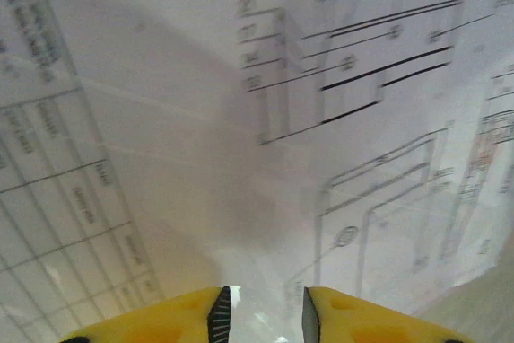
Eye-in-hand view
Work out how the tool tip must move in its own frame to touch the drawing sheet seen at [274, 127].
Right 0.2 cm, up 4.0 cm, forward 1.2 cm
